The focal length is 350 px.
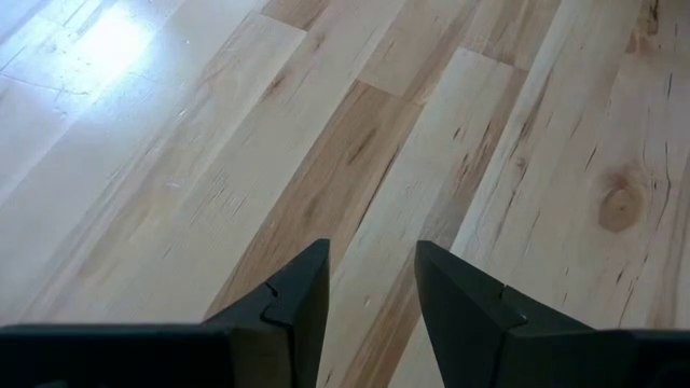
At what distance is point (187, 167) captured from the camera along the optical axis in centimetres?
18.9

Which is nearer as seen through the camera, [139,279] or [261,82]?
[139,279]

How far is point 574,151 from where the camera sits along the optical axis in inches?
7.11

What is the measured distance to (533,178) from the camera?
0.177m

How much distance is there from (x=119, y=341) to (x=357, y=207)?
145mm

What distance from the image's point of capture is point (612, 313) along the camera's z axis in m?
0.153

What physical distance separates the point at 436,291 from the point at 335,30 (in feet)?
0.604

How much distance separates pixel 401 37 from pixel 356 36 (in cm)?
2.8

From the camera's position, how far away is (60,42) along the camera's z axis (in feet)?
0.739

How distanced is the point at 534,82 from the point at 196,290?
21.1 centimetres

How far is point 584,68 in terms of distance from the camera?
7.79 inches

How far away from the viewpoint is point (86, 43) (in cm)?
22.4

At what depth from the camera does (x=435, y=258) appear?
0.299 ft

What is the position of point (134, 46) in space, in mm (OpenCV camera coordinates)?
(-137, -96, 221)

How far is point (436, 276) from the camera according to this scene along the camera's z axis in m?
0.087

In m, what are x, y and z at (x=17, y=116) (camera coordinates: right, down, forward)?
(-0.197, -0.048, 0.206)

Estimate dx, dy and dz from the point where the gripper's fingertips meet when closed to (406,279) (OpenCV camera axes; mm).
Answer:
(17, 19, 53)

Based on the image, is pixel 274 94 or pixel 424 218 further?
pixel 274 94

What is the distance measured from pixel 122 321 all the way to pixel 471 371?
0.161 meters

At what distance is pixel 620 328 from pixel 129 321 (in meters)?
0.222

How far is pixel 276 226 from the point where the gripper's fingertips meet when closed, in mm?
80

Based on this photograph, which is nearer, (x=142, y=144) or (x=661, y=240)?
(x=661, y=240)

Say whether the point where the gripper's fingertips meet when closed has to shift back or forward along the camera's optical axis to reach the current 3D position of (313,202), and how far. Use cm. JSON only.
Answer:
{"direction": "forward", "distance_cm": 6.9}

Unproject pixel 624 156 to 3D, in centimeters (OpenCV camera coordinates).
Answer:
(14.3, -2.1, 17.8)

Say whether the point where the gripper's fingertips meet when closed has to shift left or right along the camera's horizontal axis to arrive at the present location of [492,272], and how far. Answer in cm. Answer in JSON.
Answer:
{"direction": "right", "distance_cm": 5.7}
